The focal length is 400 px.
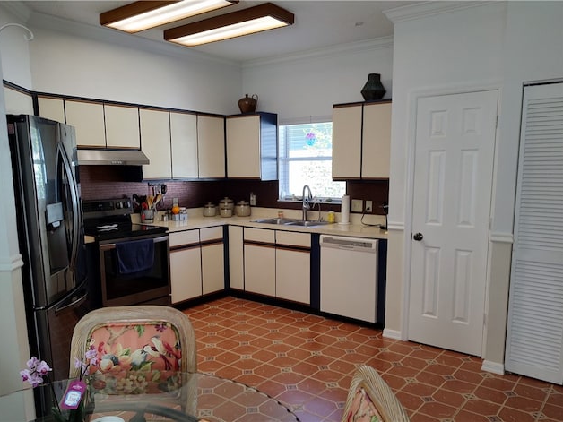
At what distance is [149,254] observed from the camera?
12.3 ft

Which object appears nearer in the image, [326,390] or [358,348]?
[326,390]

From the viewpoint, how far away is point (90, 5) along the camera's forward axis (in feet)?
10.4

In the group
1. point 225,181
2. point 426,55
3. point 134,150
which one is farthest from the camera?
point 225,181

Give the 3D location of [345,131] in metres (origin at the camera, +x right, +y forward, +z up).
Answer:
(0.64, 3.98, 0.80)

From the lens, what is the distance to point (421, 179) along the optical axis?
334 cm

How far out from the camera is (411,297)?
11.4 ft

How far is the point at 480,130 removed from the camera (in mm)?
3061

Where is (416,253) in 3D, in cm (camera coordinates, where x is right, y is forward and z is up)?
(116, 341, -36)

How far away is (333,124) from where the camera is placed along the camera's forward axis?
4.04m

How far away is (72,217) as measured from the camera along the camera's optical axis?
280cm

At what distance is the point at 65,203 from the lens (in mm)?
2717

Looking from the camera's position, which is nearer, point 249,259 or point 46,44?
point 46,44

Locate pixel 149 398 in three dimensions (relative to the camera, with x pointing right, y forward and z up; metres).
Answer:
(-0.54, 1.62, -0.77)

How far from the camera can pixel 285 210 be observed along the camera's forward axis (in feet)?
16.0

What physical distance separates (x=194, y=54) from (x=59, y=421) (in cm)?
429

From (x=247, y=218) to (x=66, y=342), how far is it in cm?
274

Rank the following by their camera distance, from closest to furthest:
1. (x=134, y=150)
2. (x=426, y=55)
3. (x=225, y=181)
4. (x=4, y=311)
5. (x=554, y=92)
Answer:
(x=4, y=311)
(x=554, y=92)
(x=426, y=55)
(x=134, y=150)
(x=225, y=181)

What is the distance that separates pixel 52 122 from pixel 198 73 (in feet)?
7.99

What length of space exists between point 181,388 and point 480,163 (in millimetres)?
2673

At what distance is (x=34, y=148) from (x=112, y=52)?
193 cm

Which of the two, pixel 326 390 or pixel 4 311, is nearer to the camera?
pixel 4 311

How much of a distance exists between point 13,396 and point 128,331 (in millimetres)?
499
